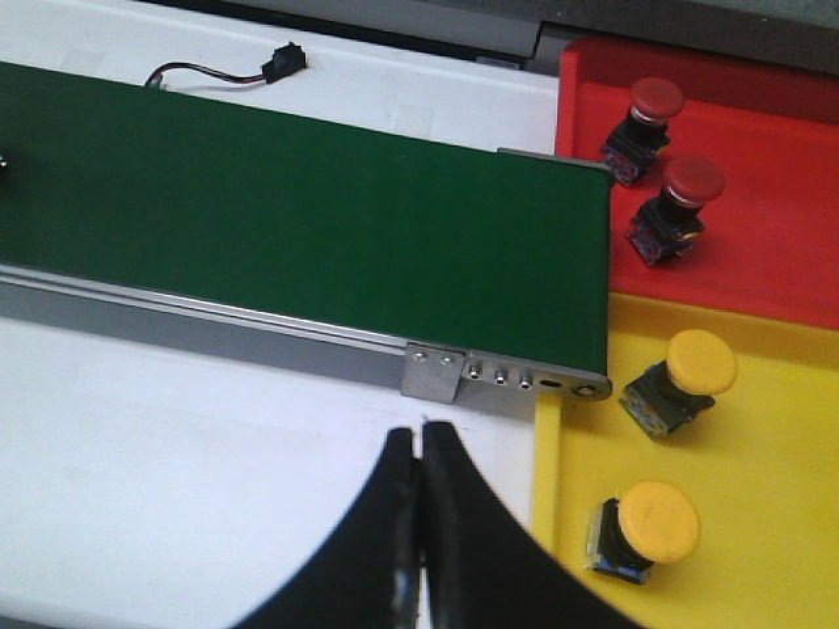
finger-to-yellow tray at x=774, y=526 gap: 34.8 centimeters
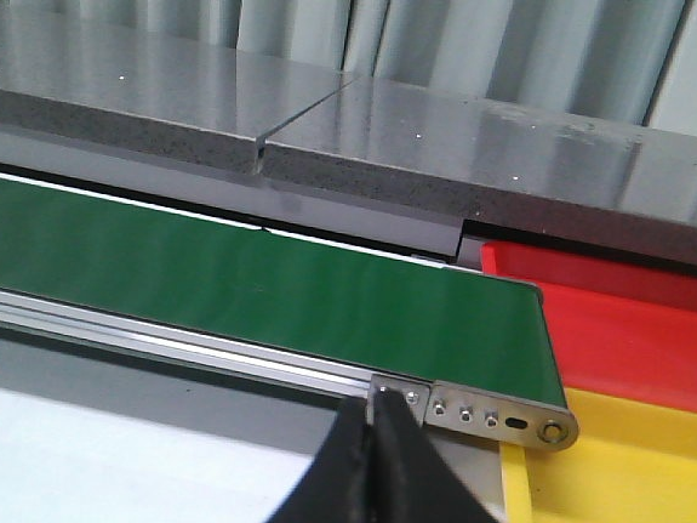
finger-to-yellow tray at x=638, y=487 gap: 32.2 centimeters
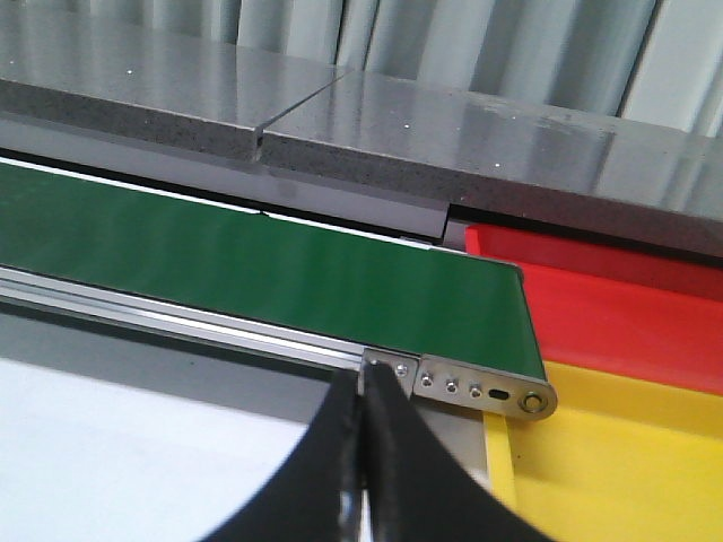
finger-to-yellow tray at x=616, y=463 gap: 31.7 centimeters
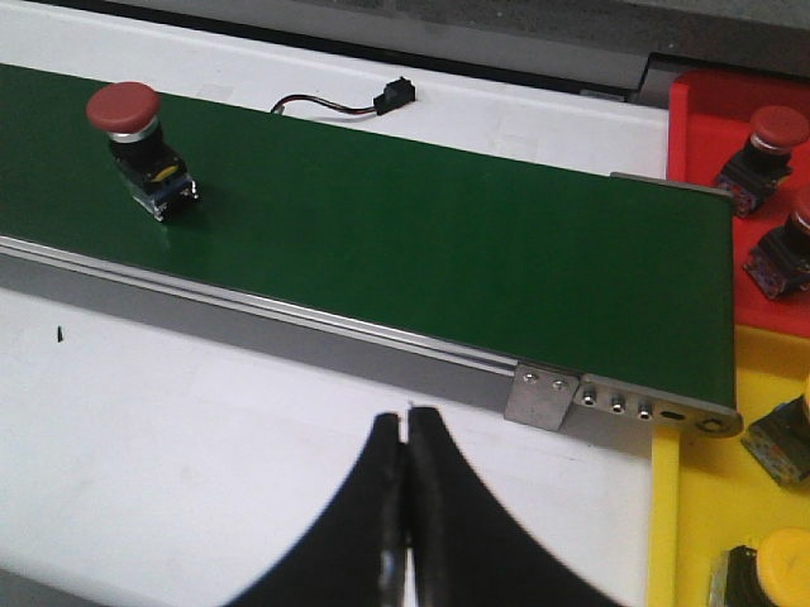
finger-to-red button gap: 29.0 centimeters
